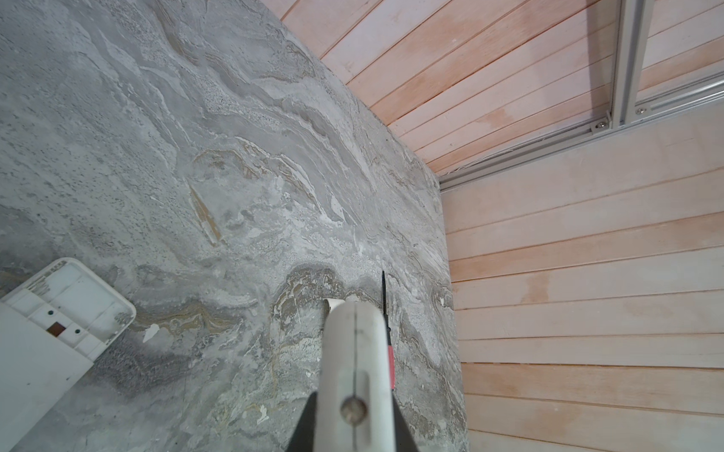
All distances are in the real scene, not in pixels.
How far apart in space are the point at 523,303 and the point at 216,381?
2.152ft

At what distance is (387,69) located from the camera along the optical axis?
0.51 metres

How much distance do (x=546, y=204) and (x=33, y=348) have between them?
816 millimetres

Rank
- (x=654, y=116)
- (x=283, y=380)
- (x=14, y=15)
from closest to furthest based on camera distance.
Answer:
(x=14, y=15), (x=283, y=380), (x=654, y=116)

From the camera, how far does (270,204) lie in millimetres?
306

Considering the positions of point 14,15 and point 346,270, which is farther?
point 346,270

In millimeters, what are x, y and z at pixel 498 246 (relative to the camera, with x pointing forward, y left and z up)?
(720, -334, -51)

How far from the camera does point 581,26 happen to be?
0.48m

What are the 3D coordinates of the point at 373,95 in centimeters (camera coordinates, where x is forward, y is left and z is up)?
(55.2, -1.8, 22.7)

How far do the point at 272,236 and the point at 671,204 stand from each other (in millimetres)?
728

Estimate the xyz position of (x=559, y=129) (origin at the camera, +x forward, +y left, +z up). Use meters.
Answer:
(0.687, -0.449, 0.203)

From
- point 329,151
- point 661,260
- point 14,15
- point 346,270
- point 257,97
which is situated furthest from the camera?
point 661,260

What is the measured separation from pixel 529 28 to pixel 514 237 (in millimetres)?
406

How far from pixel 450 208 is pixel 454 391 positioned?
0.43 metres

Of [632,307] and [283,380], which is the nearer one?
[283,380]

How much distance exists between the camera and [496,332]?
672 mm

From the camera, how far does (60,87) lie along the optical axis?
18.6cm

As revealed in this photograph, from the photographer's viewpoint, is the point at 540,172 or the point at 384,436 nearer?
the point at 384,436

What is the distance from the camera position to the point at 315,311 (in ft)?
1.06

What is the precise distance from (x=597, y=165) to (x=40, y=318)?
2.832 feet

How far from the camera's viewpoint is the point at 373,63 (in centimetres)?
49.5

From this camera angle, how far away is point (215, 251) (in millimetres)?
245

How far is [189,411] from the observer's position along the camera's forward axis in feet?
0.65
